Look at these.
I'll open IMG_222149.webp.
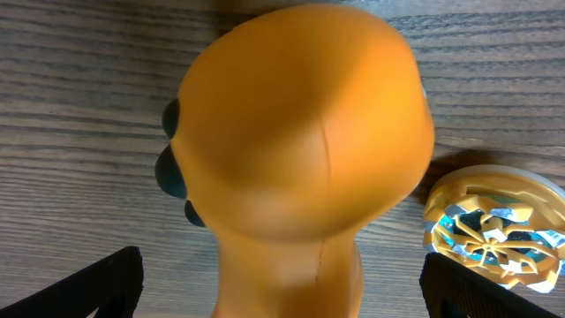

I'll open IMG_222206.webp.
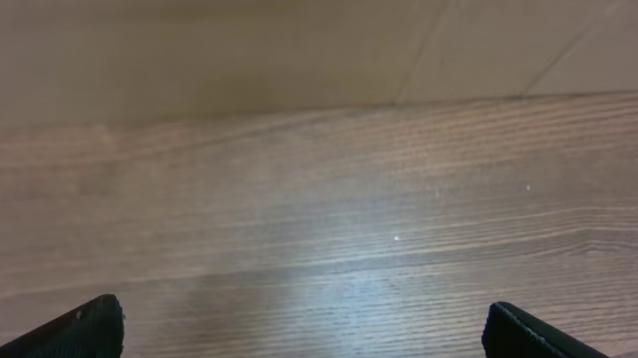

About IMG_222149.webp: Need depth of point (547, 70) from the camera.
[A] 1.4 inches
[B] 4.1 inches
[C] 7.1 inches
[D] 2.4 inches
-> B
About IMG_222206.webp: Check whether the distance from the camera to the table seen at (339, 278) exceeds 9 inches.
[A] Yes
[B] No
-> A
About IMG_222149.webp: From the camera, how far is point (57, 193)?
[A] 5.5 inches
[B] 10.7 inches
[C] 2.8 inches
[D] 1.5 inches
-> A
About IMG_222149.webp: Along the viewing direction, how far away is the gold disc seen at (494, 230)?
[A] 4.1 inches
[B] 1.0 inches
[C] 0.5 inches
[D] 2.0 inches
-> A
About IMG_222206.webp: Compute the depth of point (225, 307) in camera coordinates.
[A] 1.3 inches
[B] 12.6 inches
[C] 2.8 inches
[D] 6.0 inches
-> B
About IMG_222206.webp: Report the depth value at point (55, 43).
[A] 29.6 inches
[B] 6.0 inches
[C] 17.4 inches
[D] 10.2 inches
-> D
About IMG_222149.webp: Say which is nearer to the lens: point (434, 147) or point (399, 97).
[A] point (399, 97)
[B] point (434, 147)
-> A
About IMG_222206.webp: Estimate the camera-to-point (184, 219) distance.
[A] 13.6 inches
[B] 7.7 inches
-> A
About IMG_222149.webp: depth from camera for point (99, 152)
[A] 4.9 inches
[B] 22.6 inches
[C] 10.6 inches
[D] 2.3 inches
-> A
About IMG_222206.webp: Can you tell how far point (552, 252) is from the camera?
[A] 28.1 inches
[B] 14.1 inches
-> B
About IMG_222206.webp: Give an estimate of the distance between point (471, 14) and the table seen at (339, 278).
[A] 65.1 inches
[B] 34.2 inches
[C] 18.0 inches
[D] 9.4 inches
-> D
